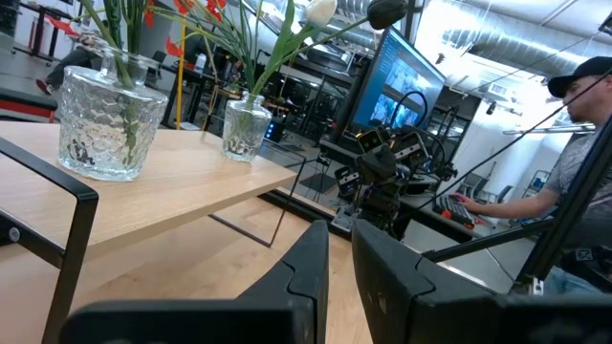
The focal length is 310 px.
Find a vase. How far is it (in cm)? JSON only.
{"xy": [113, 109], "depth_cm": 24.1}
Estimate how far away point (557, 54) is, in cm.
360.1
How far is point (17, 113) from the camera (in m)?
2.529
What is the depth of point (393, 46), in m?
1.288
